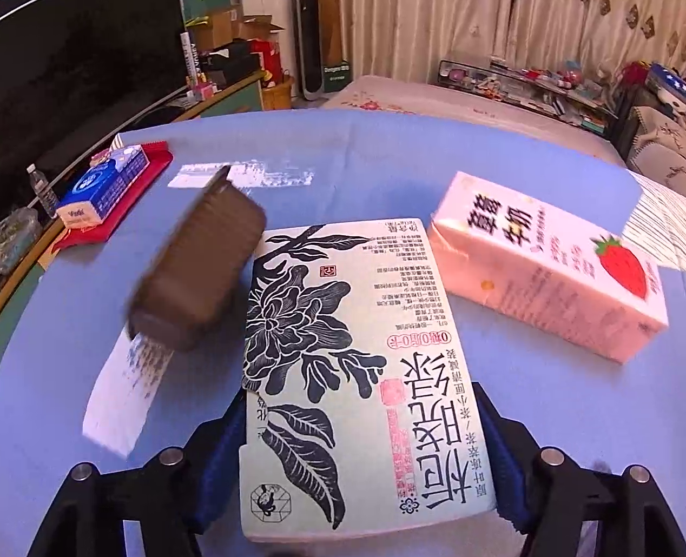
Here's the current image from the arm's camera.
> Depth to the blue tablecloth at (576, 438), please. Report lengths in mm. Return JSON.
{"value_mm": 102}
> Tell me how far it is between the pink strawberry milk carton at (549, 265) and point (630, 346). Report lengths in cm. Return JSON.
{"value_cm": 6.5}
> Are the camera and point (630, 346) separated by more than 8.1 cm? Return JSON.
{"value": true}
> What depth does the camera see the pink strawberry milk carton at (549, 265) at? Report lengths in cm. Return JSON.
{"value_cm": 11.3}
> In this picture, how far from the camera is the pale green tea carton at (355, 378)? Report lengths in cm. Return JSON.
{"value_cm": 9.4}
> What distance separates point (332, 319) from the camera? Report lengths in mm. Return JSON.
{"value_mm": 107}
